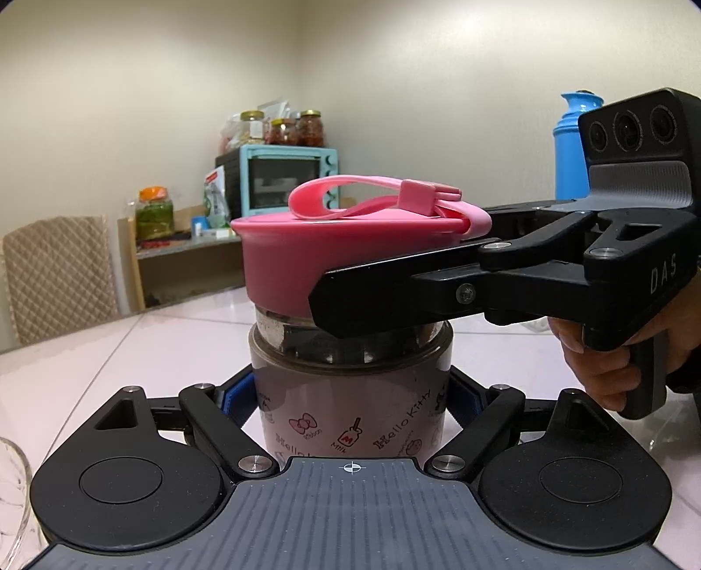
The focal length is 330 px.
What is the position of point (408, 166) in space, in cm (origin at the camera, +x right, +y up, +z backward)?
(20.7, 42.8, -108.5)

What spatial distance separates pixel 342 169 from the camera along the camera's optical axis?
4.222 feet

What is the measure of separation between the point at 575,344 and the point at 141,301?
94.2 cm

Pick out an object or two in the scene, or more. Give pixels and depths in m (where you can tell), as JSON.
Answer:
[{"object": "pale table", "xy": [131, 350], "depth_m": 0.330}, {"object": "glass bottle", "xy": [351, 395]}, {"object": "pink cap", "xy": [351, 258], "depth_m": 0.083}, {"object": "blue thermos", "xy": [571, 144], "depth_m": 0.362}]

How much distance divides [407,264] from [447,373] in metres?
0.05

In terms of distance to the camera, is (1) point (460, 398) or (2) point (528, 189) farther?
(2) point (528, 189)

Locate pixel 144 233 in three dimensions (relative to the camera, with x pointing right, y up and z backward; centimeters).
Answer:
(-69.9, 19.0, -94.9)

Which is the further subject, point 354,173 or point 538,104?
point 354,173

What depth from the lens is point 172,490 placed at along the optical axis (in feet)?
0.16

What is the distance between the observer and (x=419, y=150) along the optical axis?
1.04 metres

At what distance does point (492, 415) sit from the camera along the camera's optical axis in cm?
7.6

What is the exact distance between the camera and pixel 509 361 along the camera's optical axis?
0.986ft

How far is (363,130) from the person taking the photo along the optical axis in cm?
117.5

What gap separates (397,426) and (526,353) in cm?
27.8

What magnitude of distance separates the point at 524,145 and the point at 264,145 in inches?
33.38

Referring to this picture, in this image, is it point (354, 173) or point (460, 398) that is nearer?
point (460, 398)

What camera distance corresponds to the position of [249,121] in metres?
1.02

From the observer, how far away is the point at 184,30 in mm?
928
